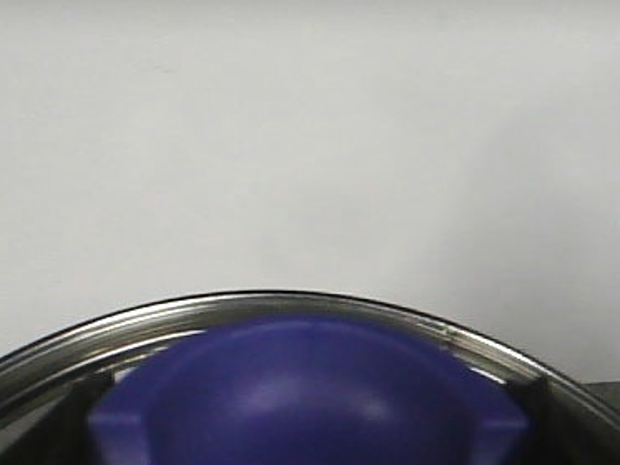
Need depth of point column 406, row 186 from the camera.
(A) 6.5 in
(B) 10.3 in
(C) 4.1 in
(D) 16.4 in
(D)

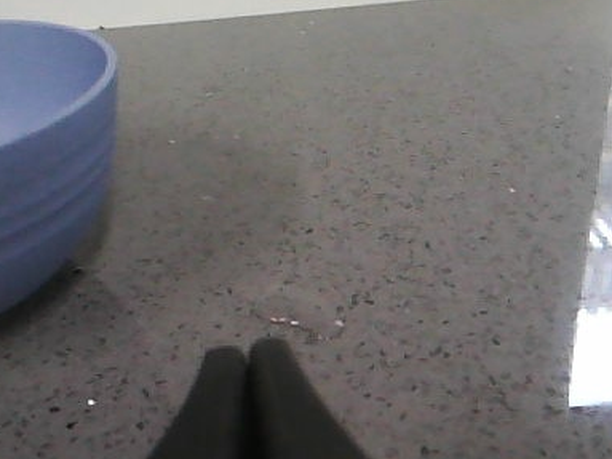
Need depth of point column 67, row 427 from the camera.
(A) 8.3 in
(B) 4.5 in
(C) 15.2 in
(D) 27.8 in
(A)

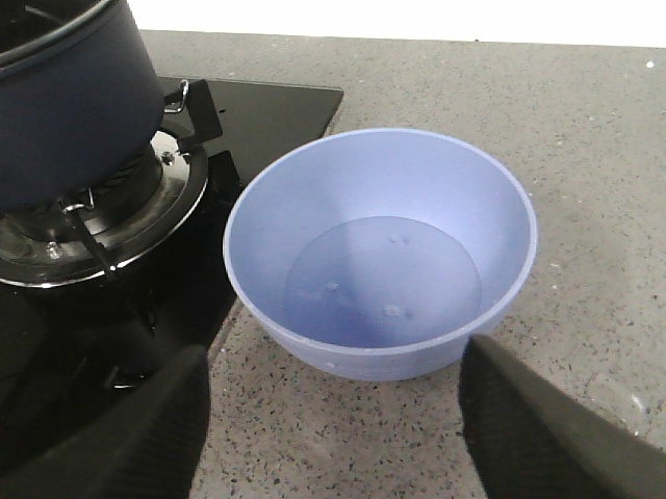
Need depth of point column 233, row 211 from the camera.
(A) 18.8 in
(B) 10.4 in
(B)

